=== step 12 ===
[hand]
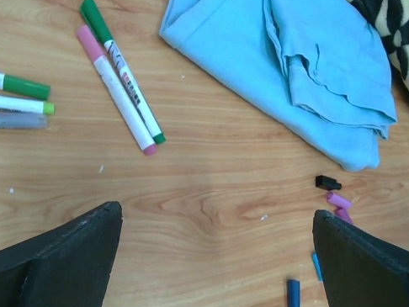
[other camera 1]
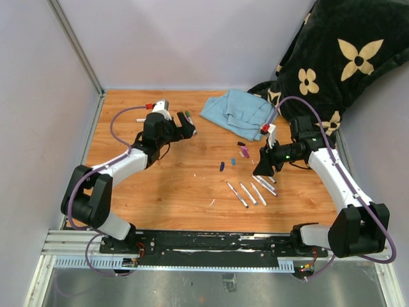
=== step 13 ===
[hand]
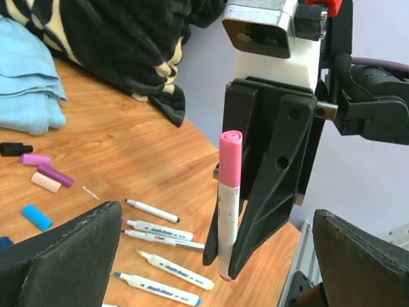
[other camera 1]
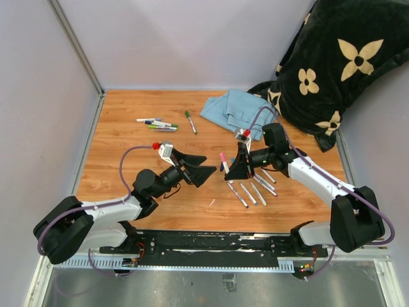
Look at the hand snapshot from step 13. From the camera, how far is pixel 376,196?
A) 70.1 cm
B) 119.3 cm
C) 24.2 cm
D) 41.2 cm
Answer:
A) 70.1 cm
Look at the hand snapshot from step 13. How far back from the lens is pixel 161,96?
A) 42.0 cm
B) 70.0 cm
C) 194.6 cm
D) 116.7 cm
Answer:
B) 70.0 cm
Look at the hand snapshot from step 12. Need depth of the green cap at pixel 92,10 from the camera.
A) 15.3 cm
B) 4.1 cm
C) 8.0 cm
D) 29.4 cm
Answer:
D) 29.4 cm
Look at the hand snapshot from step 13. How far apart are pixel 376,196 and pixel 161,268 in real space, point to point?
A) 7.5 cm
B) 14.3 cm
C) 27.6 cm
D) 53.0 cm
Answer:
D) 53.0 cm
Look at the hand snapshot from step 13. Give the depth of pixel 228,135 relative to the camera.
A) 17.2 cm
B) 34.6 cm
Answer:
A) 17.2 cm
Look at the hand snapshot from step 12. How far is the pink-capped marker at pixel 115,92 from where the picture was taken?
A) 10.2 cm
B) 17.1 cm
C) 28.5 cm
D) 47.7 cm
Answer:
C) 28.5 cm
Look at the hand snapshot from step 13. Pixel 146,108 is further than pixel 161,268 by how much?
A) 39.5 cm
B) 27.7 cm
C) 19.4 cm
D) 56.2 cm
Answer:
B) 27.7 cm
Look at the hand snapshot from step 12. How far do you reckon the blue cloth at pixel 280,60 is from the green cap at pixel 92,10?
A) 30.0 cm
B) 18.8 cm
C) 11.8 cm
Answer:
B) 18.8 cm
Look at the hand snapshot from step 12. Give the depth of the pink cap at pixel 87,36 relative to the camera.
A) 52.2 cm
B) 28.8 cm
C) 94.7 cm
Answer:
B) 28.8 cm
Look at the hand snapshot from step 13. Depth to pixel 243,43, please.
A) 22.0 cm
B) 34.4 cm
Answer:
A) 22.0 cm
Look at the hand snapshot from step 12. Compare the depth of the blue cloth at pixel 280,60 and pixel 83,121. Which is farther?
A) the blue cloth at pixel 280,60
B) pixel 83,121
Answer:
A) the blue cloth at pixel 280,60
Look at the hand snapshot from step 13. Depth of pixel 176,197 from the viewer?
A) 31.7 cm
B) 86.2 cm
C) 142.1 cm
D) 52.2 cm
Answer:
D) 52.2 cm
